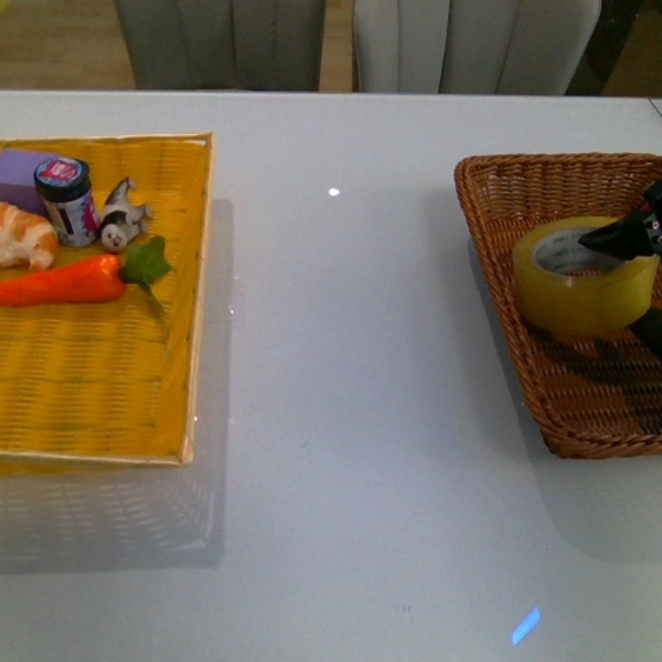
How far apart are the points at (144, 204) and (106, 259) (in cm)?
11.7
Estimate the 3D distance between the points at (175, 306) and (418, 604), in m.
0.31
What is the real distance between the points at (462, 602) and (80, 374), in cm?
36.2
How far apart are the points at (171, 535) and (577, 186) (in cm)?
55.1
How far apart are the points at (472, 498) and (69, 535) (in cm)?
31.4
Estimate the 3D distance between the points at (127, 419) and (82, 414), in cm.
3.9
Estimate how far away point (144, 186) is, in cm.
61.8
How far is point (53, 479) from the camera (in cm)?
42.9
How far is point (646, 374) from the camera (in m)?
0.47
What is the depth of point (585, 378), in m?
0.47
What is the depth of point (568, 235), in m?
0.51
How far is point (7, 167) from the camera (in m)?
0.56
